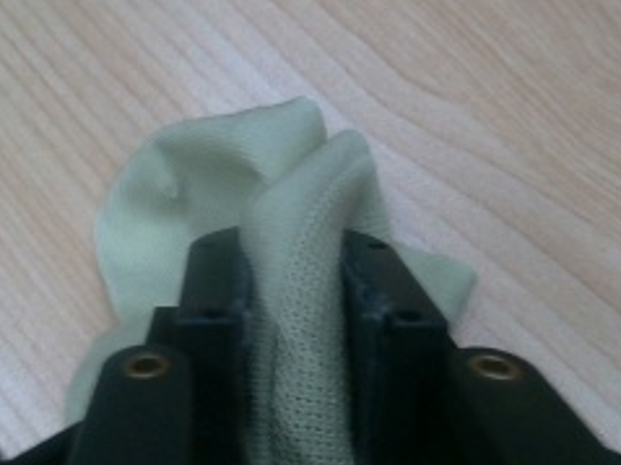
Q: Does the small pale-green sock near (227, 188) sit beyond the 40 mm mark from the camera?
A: yes
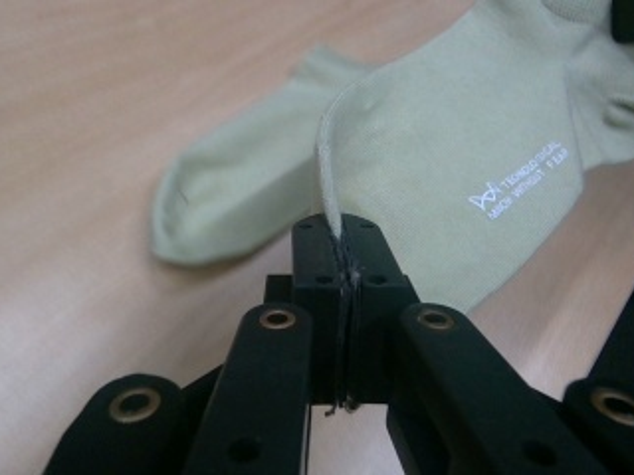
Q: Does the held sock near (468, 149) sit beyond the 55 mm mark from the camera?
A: yes
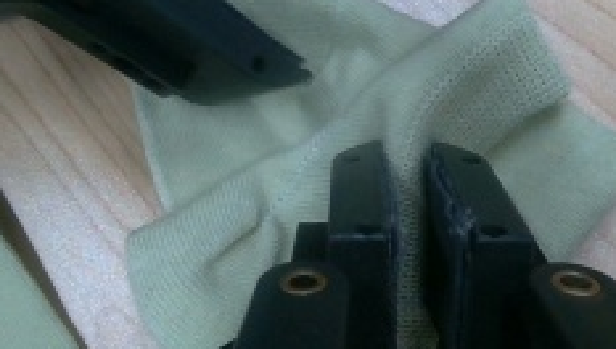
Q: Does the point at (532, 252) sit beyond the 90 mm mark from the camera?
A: no
